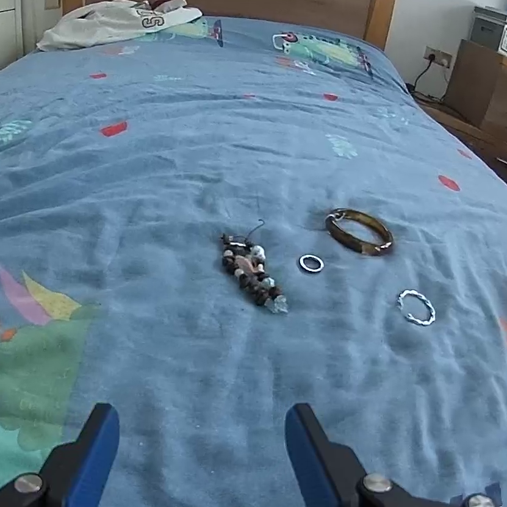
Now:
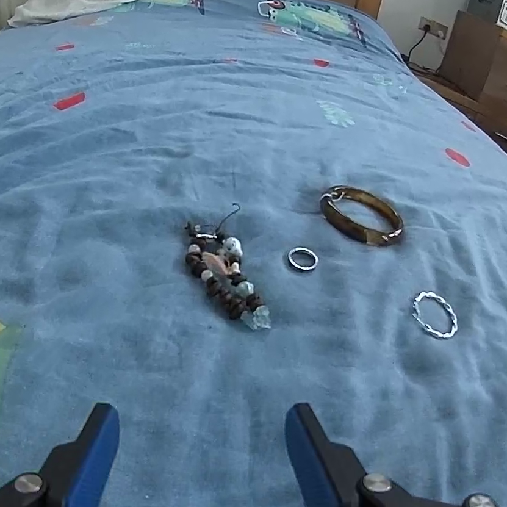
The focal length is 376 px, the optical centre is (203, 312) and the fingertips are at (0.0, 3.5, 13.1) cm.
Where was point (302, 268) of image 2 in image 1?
[311, 270]
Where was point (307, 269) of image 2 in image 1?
[315, 271]
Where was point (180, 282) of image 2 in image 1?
[218, 277]
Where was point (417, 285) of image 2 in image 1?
[402, 285]
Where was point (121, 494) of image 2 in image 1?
[178, 422]
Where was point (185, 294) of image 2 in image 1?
[223, 286]
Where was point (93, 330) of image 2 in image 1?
[154, 309]
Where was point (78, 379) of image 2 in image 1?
[144, 343]
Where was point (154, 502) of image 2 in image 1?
[202, 430]
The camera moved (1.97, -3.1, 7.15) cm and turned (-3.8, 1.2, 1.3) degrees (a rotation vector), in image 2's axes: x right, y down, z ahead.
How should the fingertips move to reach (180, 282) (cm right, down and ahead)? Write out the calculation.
Match in image 1: (218, 277)
Lens distortion: small
Corrected for the turn = (218, 277) rotated by (3.8, -1.2, -1.3) degrees = (209, 251)
Parallax in y = 251 - 282 = -31 px
Pixels from centre = 251 - 312 = -61 px
Depth = (focal length * move down - pixels from centre * move ahead) / parallax = (376 * (-3.1) - (-61) * 7.15) / (-31) = (-1165.6 - (-436.15)) / (-31) = -729.45 / (-31) = 23.5 cm
Right of the camera = (x - centre x) * depth / focal length = (180 - 203) * 23.5 / 376 = -1.4 cm
Down from the camera = (y - centre y) * depth / focal length = (282 - 312) * 23.5 / 376 = -1.9 cm
Offset = (right, down, depth) - fingertips = (-1.4, -1.9, 23.5) - (0.0, 3.5, 13.1) = (-1.4, -5.4, 10.4) cm
Between the fingers? no
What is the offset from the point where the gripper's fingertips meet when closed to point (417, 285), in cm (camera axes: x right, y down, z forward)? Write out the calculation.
Match in image 1: (402, 285)
Lens distortion: too large to triangulate
Depth ~ 24.6 cm
Right of the camera ~ 15.9 cm
Down from the camera ~ -2.0 cm
Offset = (right, down, depth) - fingertips = (15.9, -2.0, 24.6) - (0.0, 3.5, 13.1) = (15.9, -5.5, 11.5) cm
Between the fingers? no
